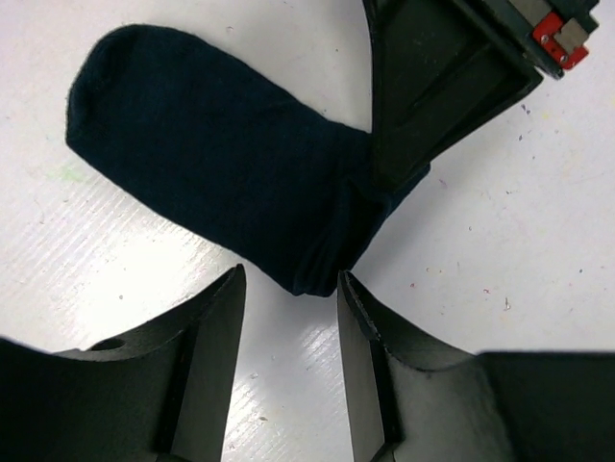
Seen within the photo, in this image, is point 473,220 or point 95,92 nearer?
point 95,92

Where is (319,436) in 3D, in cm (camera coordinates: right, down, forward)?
(0.7, 11.1, 20.5)

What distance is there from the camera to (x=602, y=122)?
21.1cm

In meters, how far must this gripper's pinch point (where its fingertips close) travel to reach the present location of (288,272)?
0.046

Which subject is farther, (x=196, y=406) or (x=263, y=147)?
(x=263, y=147)

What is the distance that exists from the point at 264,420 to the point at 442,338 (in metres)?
0.107

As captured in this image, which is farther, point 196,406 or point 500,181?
point 500,181

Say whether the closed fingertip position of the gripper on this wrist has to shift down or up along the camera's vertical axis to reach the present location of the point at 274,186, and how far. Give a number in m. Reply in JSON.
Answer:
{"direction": "up", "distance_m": 0.042}

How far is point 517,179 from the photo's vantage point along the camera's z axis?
0.209 m

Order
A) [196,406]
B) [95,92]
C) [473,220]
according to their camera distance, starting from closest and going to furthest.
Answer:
[196,406], [95,92], [473,220]

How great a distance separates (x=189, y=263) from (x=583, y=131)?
0.230 m

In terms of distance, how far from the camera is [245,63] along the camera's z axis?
19.3 centimetres

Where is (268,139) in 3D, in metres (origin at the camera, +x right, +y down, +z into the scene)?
(-0.019, -0.048, 0.191)

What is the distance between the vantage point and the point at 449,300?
8.19 inches

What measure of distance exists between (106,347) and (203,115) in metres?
0.140

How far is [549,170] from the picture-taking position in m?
0.210

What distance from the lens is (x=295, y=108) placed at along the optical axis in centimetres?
19.3

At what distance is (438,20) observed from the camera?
13.7 cm

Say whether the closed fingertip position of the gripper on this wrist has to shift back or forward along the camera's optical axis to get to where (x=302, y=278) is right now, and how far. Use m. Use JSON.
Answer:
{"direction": "forward", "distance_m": 0.044}

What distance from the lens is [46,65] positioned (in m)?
0.185

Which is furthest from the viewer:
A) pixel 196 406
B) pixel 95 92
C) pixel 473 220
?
pixel 473 220

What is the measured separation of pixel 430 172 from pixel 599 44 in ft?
0.398

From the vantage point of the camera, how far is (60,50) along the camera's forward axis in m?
0.185

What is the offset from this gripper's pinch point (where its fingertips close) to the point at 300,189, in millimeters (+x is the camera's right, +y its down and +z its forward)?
(3, -40, 44)

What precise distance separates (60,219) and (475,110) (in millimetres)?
202

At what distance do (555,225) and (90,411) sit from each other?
23.7 centimetres

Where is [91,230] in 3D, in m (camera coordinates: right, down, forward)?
(-0.109, -0.002, 0.190)
